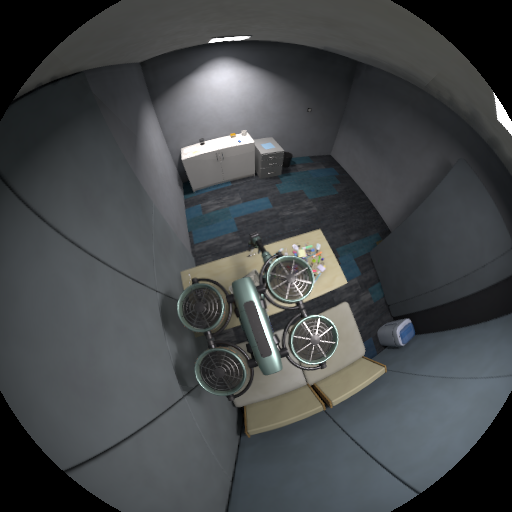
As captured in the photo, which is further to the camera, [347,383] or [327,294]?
[327,294]

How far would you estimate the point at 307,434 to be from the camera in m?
0.86

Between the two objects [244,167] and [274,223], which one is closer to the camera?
[274,223]

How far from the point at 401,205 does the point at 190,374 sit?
3.67m

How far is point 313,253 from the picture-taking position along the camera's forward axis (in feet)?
5.36

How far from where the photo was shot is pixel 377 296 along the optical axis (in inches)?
85.24

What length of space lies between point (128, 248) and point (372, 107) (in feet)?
12.83

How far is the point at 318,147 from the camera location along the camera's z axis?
10.759 ft

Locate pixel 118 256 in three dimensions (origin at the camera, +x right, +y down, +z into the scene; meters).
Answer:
(-0.664, 0.002, 0.659)

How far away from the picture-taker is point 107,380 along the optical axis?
1.036 ft

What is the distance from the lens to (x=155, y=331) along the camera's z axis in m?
0.79

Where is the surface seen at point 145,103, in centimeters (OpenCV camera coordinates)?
(-135.9, -187.6, 123.5)

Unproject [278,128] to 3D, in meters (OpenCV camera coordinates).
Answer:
(0.422, -2.393, 2.644)

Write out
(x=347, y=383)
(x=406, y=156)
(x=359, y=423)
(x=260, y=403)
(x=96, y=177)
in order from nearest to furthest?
1. (x=96, y=177)
2. (x=359, y=423)
3. (x=347, y=383)
4. (x=260, y=403)
5. (x=406, y=156)

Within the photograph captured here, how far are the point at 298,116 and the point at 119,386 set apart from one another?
393.9cm

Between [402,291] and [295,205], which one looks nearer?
[402,291]

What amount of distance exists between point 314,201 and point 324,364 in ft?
9.00

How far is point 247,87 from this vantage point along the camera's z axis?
5.814 feet

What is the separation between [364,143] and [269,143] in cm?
189.1

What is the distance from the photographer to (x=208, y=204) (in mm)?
2839

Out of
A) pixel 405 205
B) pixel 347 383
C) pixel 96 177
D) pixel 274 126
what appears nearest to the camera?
pixel 96 177

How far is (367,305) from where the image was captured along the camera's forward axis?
6.952ft

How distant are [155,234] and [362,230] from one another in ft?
9.94
